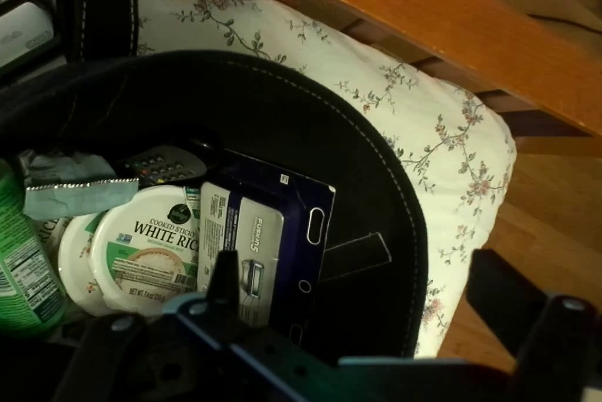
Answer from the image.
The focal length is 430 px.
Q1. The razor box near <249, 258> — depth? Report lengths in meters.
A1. I'd estimate 0.360 meters.

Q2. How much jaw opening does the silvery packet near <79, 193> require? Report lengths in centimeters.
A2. Approximately 5.4 centimeters.

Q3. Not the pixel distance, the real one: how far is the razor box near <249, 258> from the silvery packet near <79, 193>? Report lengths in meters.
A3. Roughly 0.147 meters.

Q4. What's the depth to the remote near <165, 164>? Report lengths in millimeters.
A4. I'd say 365 millimeters.

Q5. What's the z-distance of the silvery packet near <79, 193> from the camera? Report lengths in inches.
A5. Approximately 13.5 inches.

